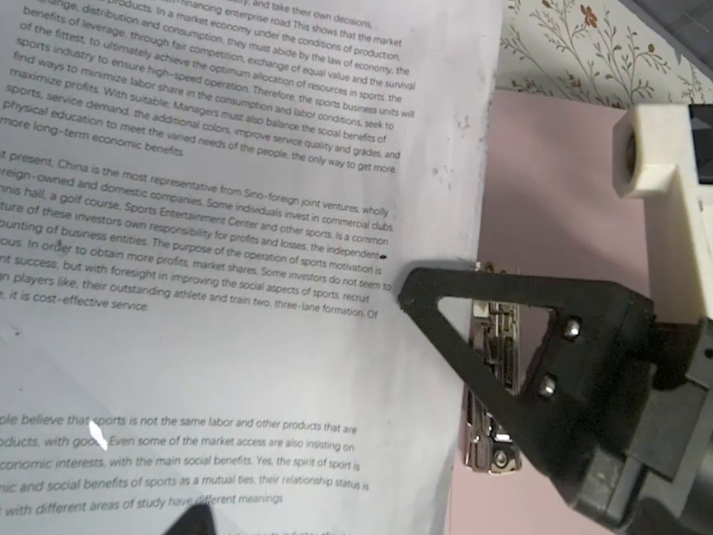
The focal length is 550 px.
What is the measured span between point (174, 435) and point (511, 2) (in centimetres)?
32.2

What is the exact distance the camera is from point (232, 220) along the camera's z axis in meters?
0.243

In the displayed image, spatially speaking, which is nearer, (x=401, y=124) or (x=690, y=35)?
(x=401, y=124)

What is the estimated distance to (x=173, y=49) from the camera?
24.4 centimetres

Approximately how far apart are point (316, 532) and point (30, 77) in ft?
0.651

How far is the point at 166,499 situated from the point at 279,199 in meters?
0.116

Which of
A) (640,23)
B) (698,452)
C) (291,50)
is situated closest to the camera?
(698,452)

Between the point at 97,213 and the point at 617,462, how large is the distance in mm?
199

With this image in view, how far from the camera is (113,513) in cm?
21.0

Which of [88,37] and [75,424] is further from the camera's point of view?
[88,37]

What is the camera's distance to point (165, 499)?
0.713ft

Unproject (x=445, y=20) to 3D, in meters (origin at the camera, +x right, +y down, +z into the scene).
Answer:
(0.047, -0.121, 0.275)

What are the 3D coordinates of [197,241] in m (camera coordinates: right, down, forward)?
(-0.063, -0.011, 0.236)

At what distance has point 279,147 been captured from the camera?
0.254 m

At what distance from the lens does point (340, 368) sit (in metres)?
0.246

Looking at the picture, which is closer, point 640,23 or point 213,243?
point 213,243

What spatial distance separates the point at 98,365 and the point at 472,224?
15.9 centimetres

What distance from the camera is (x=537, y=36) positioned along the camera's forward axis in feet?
1.213

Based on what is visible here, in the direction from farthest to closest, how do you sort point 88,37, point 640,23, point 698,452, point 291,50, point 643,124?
point 640,23, point 291,50, point 88,37, point 643,124, point 698,452

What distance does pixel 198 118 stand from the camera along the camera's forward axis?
0.244 metres

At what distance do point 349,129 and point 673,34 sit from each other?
0.428m

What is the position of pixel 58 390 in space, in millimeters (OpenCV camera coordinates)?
(-100, 38, 209)

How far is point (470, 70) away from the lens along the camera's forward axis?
272 mm
